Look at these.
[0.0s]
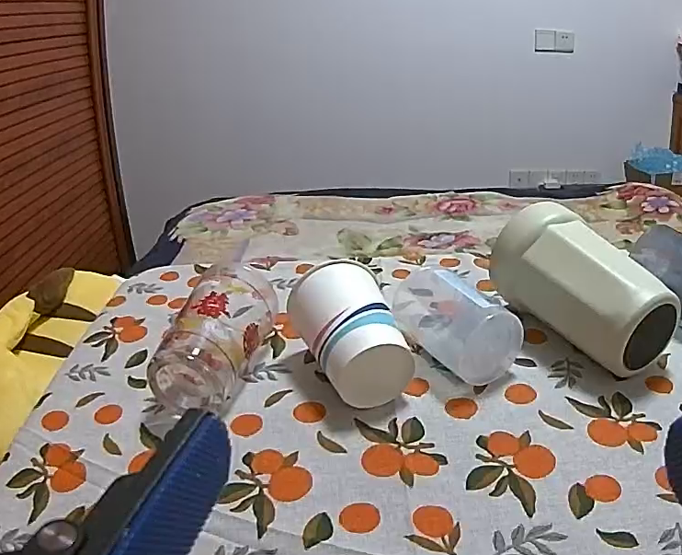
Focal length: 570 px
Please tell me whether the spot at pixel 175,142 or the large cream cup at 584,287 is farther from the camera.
The spot at pixel 175,142
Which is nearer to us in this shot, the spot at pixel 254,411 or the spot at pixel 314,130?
The spot at pixel 254,411
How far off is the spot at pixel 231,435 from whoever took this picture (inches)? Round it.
13 inches
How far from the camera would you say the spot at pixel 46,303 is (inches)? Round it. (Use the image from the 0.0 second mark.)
26 inches
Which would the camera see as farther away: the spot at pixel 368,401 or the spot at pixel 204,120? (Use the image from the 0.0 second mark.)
The spot at pixel 204,120
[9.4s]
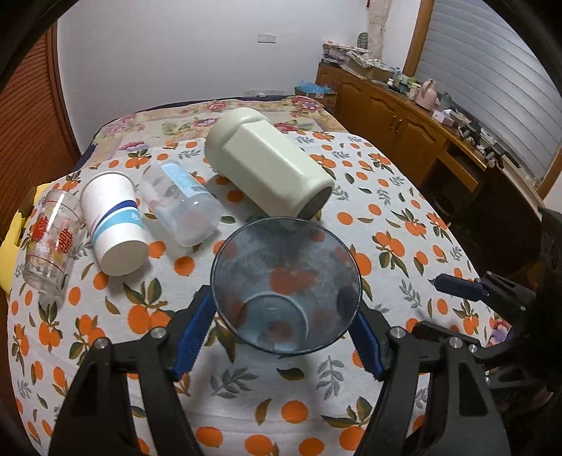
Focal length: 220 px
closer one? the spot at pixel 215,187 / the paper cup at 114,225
The paper cup at 114,225
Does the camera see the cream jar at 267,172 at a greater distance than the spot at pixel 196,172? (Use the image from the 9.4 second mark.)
Nope
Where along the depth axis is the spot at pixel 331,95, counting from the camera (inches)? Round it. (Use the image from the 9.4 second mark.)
64 inches
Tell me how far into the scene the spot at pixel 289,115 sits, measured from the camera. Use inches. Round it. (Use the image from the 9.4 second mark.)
43 inches
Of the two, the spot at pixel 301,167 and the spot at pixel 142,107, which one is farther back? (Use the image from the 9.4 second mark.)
The spot at pixel 142,107
